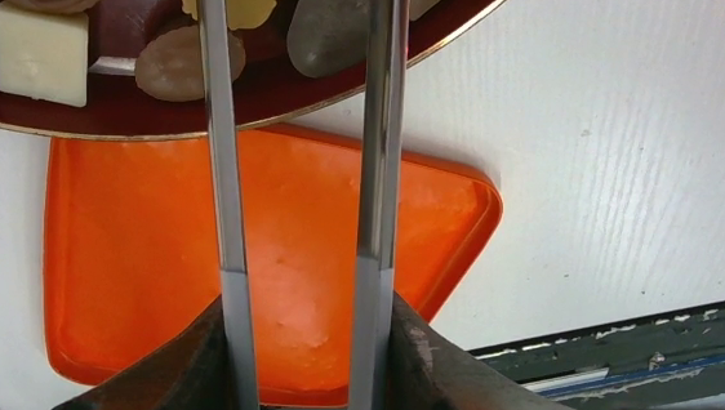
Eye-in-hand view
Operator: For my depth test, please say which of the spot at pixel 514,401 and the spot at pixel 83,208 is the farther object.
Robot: The spot at pixel 83,208
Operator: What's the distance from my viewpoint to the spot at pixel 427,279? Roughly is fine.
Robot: 29cm
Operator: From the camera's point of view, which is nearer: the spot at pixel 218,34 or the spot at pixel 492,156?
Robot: The spot at pixel 218,34
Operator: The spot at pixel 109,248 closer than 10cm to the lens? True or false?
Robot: False
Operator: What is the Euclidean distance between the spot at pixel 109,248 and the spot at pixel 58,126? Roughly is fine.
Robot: 8cm
